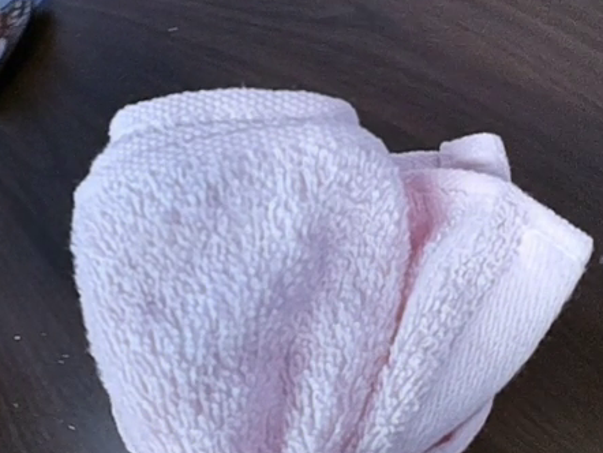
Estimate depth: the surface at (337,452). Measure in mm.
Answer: 66
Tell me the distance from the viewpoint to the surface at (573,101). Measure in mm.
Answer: 192
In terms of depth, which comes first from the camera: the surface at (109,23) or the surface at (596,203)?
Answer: surface at (596,203)
